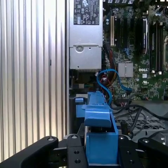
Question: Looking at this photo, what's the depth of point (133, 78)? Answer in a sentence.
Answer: The image puts point (133, 78) at a depth of 0.415 meters.

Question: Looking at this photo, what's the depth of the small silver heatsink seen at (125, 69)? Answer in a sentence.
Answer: The image puts the small silver heatsink seen at (125, 69) at a depth of 0.408 meters.

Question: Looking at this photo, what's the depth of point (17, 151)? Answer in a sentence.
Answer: The image puts point (17, 151) at a depth of 0.436 meters.

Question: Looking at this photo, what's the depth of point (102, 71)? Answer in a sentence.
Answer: The image puts point (102, 71) at a depth of 0.311 meters.

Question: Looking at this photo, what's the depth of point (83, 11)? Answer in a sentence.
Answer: The image puts point (83, 11) at a depth of 0.268 meters.

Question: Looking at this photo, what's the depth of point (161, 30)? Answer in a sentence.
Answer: The image puts point (161, 30) at a depth of 0.404 meters.

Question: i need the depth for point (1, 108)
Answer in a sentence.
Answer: In this image, the depth of point (1, 108) is roughly 0.439 meters.

